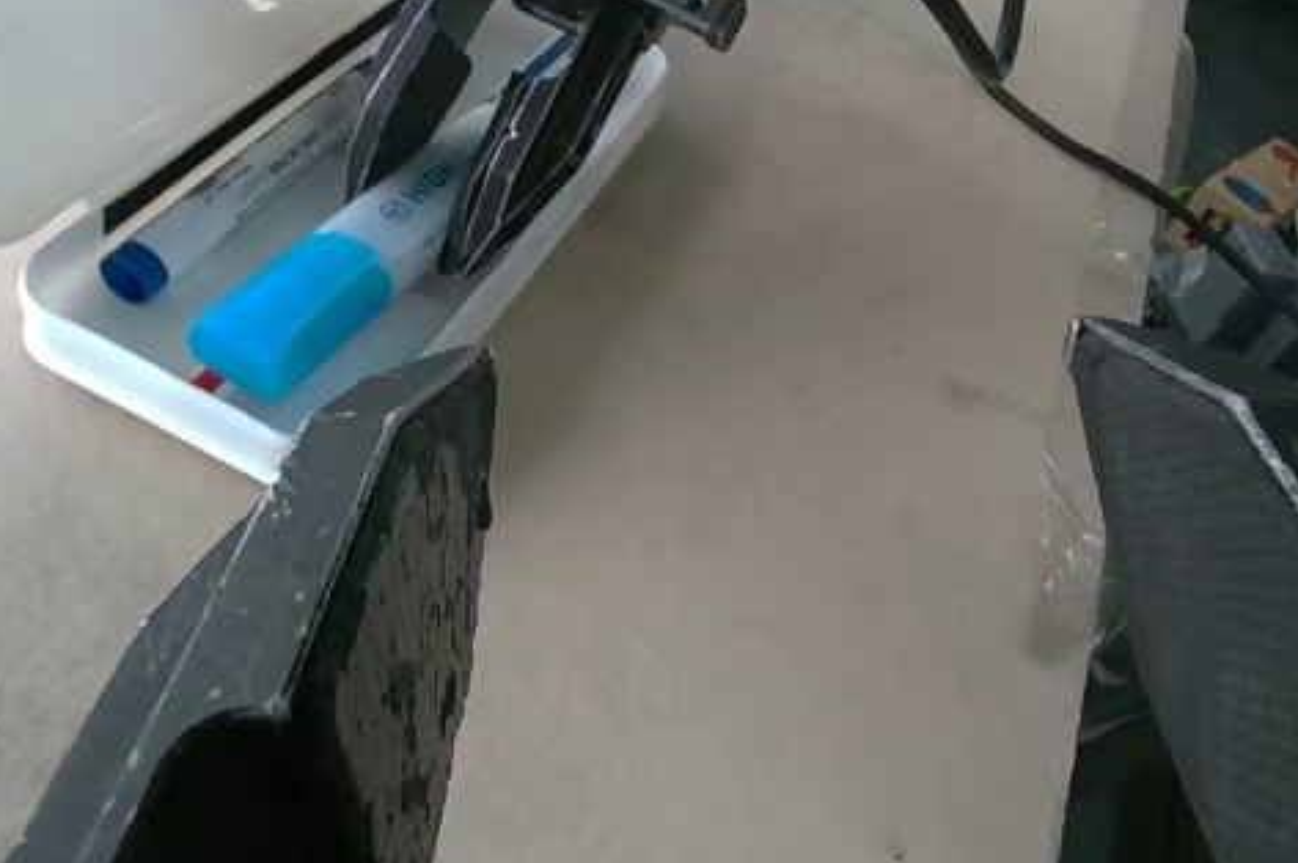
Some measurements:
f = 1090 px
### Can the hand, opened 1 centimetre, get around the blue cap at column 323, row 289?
No.

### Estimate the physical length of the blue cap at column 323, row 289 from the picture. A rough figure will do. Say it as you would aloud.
Four centimetres.

